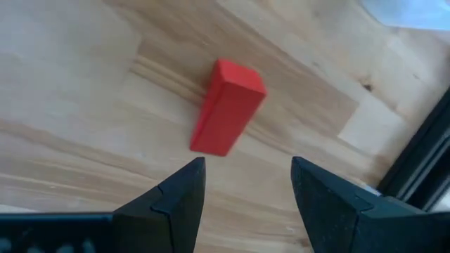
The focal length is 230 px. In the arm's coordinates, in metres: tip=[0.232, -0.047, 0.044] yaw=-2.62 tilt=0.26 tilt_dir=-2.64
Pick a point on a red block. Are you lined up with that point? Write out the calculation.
Red block: at (226, 105)
Spot straight below the gripper: (226, 129)
Gap right in the image ≈ -0.002 m
Gap up in the image ≈ 0.018 m
Image right, in the arm's axes = (cos(yaw), sin(yaw)) = (cos(-2.62), sin(-2.62)) = (-0.867, -0.498)
Image up, in the arm's axes = (-sin(yaw), cos(yaw)) = (0.498, -0.867)
Move = gap right × image right + gap up × image up = -0.002 × (-0.867, -0.498) + 0.018 × (0.498, -0.867) = (0.011, -0.015) m
New position = tip + move = (0.232, -0.047) + (0.011, -0.015) = (0.243, -0.062) m
Length of the move = √(0.011² + (-0.015)²) = 0.019 m
Lined up (within 0.02 m)? 0.019 < 0.02, so yes
